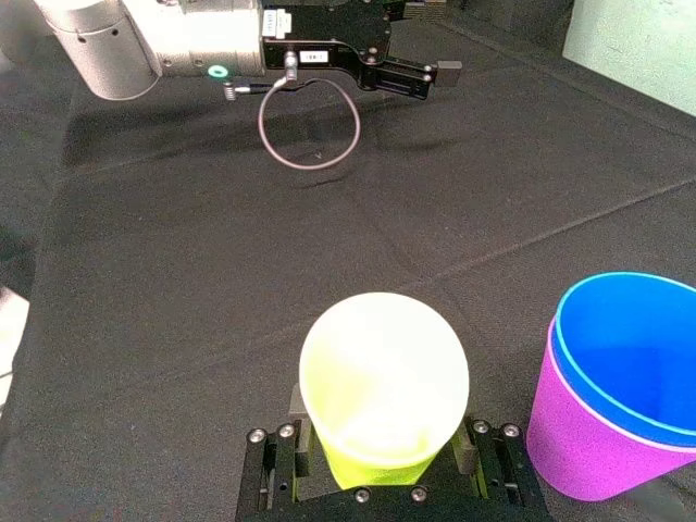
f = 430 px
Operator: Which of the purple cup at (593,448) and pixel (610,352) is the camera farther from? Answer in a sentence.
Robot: Comparing pixel (610,352) and the purple cup at (593,448), the more distant object is pixel (610,352).
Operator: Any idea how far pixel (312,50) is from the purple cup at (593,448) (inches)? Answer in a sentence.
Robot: Pixel (312,50) and the purple cup at (593,448) are 12.1 inches apart.
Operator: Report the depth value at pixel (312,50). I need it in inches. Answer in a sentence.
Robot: The z-distance from the camera to pixel (312,50) is 12.6 inches.
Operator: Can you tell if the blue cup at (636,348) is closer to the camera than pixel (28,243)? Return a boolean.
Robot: true
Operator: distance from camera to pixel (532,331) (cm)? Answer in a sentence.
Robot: Pixel (532,331) lies at roughly 25.6 centimeters from the camera.
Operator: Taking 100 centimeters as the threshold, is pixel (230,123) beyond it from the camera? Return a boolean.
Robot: false
